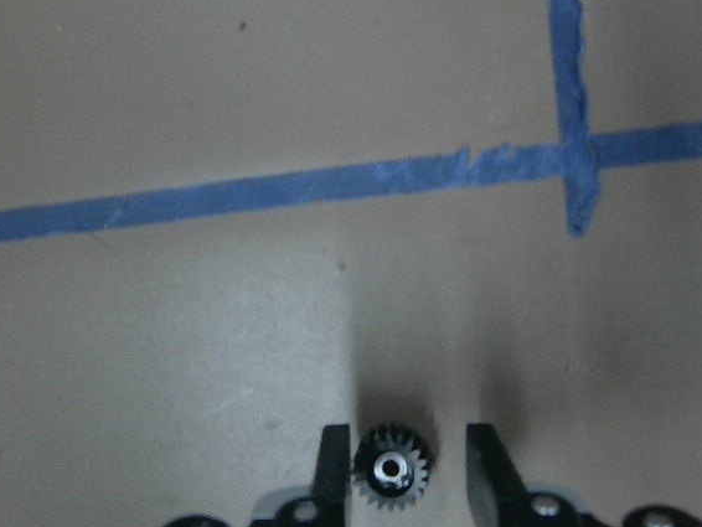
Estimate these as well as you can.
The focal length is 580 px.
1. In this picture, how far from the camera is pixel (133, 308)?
18.2 centimeters
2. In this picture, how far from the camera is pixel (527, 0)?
16.1 centimeters
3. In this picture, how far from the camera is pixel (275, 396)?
17.6 centimeters
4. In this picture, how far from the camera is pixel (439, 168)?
16.6 centimeters
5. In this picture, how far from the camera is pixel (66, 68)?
18.3 centimeters
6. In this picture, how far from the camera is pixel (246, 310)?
17.6 centimeters
